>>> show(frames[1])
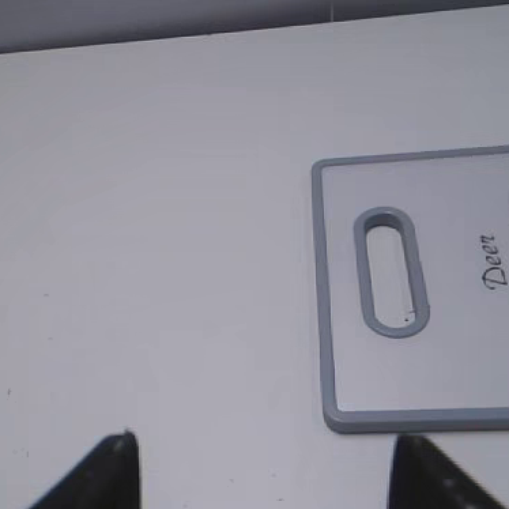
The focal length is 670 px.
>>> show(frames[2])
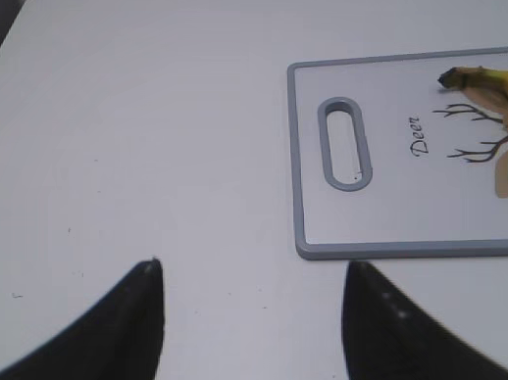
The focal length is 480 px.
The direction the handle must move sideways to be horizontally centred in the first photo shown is left.
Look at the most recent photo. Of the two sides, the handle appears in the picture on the right.
